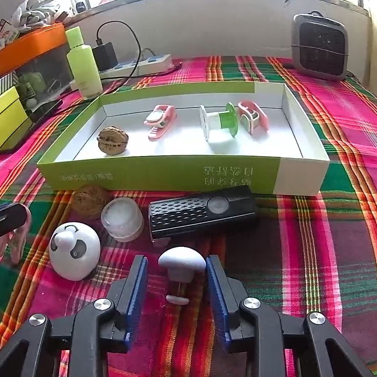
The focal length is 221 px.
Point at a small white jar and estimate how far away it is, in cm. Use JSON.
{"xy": [122, 219], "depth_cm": 14.2}
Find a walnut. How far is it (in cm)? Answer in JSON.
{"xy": [112, 139], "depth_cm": 20.5}
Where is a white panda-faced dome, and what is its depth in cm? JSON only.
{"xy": [74, 251], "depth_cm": 13.1}
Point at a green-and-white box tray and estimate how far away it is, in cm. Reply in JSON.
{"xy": [161, 174], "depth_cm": 15.8}
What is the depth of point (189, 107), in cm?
25.7
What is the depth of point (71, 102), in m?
0.40
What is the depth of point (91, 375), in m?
0.04
